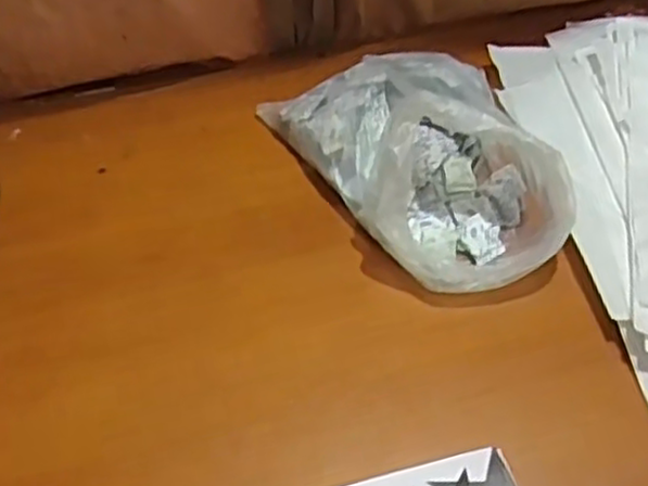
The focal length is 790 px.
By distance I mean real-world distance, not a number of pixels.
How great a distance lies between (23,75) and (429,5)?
1.376 ft

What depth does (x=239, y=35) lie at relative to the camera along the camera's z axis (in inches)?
30.94

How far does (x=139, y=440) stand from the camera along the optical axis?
1.776 feet

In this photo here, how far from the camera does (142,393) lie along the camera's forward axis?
564mm

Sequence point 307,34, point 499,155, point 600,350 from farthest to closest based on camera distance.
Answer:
point 307,34
point 499,155
point 600,350

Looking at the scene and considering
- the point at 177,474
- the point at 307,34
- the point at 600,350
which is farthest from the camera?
the point at 307,34

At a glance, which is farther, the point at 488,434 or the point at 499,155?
the point at 499,155

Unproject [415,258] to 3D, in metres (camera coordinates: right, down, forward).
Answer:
(0.072, 0.012, 0.621)

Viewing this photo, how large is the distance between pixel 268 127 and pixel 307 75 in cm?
9.1

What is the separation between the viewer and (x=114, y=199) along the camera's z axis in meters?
0.688

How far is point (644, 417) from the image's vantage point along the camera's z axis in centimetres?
56.6

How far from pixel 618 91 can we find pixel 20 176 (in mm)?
555

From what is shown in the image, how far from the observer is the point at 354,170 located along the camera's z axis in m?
0.675

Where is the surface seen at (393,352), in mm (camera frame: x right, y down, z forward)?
(52, 81, 588)

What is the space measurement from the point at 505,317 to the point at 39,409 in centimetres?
35.1

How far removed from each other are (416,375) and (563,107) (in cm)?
32.7

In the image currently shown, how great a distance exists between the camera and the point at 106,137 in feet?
2.418

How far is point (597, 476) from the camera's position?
0.540 m

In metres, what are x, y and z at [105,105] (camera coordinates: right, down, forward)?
(-0.216, -0.136, 0.769)

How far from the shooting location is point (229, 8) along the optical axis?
2.455 ft

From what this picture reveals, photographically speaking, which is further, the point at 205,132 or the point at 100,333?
the point at 205,132

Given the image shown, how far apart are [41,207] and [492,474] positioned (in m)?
0.449

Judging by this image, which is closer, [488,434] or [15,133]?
[488,434]
